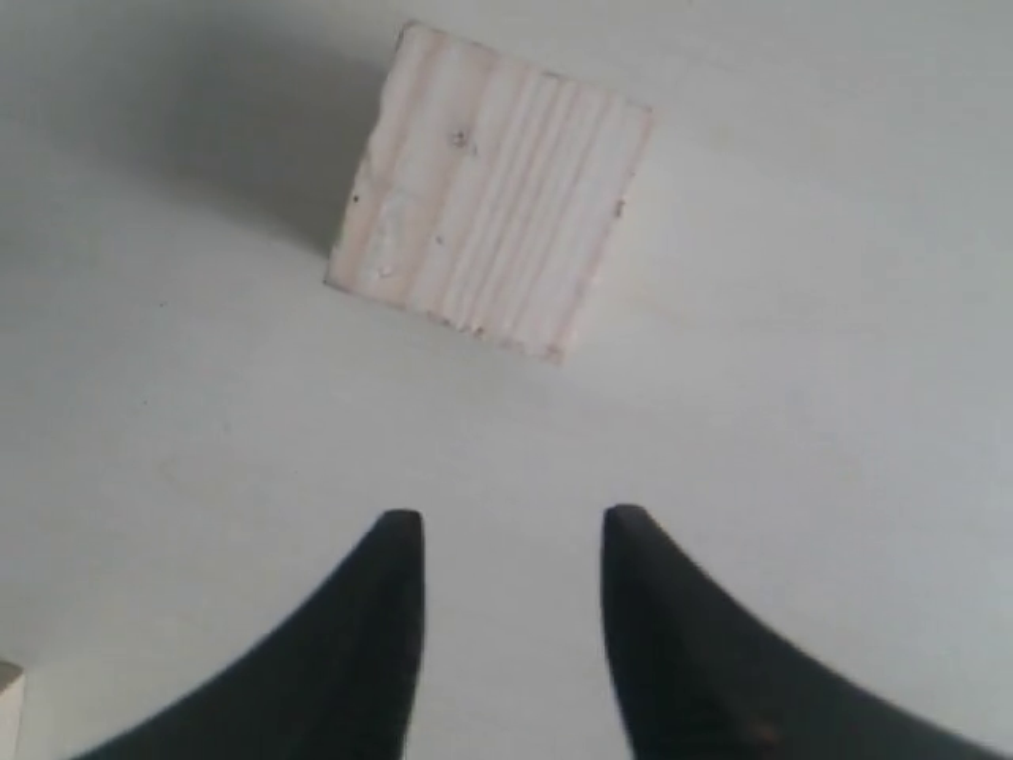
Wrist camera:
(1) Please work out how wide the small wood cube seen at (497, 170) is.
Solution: 0.046 m
